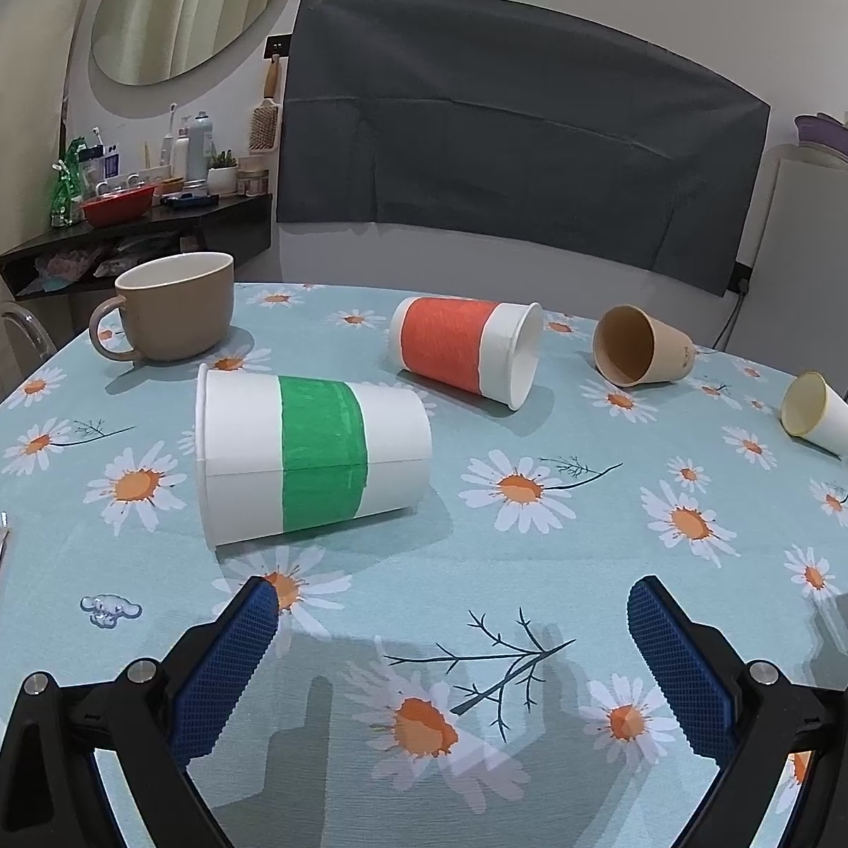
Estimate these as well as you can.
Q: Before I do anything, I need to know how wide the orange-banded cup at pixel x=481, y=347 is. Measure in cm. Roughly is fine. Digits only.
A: 6
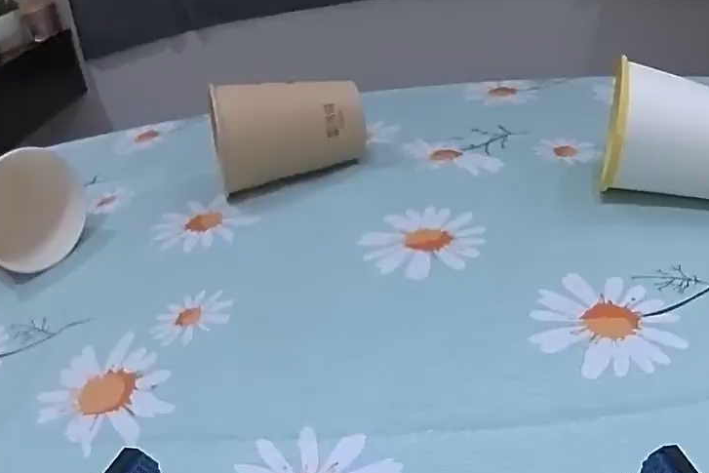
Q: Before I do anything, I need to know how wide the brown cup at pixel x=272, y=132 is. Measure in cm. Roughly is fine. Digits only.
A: 5
